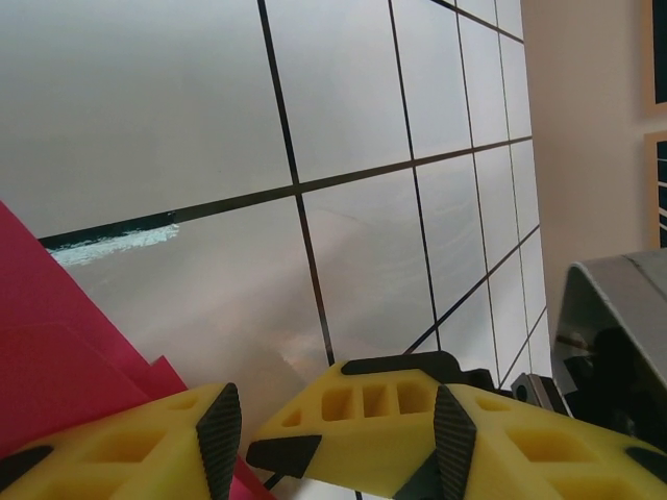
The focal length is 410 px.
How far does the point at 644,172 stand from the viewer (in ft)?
1.51

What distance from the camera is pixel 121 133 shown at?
109 mm

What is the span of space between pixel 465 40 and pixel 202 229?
272 millimetres

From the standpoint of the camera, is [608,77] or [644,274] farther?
[608,77]

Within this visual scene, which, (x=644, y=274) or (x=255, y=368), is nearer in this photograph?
(x=644, y=274)

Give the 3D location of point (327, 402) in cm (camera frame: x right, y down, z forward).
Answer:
(-0.1, 4.9, 13.4)

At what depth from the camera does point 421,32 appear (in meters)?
0.25

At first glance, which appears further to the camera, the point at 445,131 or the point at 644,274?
the point at 445,131

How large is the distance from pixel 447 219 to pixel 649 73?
35.2 centimetres

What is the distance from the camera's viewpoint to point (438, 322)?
259 millimetres

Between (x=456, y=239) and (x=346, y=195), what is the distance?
12.7 centimetres

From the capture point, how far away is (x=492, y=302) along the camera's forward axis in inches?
13.39

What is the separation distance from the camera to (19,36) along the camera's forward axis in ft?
0.30

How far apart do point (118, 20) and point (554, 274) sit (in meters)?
0.56

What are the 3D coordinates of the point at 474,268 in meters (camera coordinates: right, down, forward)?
(0.108, 0.012, 0.309)

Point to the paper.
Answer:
(57,365)

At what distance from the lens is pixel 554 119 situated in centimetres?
49.0

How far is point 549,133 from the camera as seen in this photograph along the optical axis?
1.632ft
